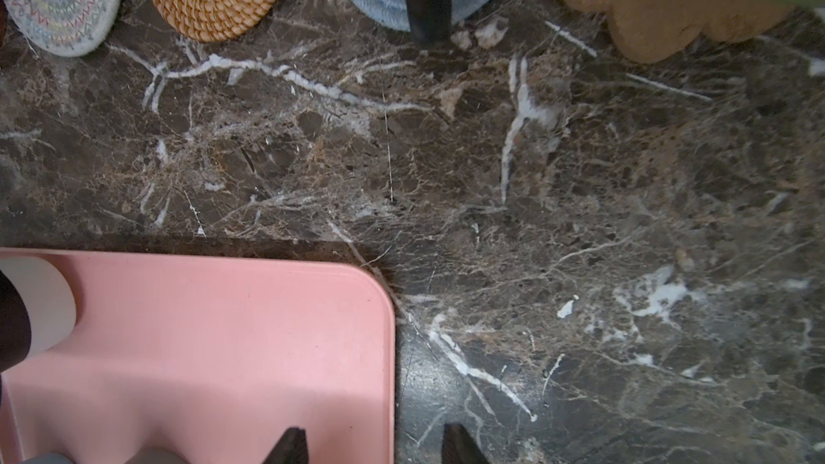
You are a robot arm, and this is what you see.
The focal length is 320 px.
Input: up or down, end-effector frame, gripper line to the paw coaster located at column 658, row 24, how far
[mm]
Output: I'd say 114mm up.
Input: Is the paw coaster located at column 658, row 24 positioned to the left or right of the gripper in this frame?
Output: From what I can see, right.
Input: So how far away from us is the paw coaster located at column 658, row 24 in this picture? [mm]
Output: Somewhere near 149mm.
